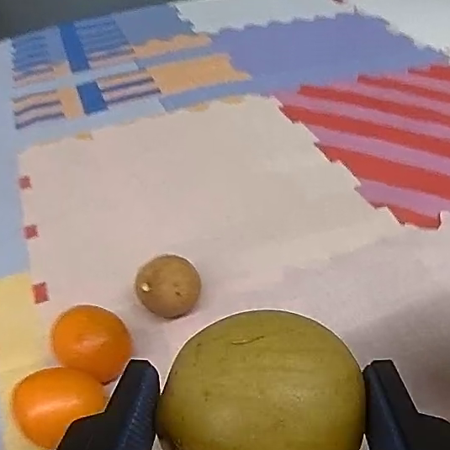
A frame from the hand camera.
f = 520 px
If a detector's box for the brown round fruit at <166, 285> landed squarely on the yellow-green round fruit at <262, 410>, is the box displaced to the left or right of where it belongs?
Right

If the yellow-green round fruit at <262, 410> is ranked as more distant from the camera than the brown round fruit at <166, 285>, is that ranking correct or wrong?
Wrong

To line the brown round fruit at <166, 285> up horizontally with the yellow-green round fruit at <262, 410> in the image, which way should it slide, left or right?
Right

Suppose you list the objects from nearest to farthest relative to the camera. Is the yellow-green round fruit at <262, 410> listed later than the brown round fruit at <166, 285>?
No

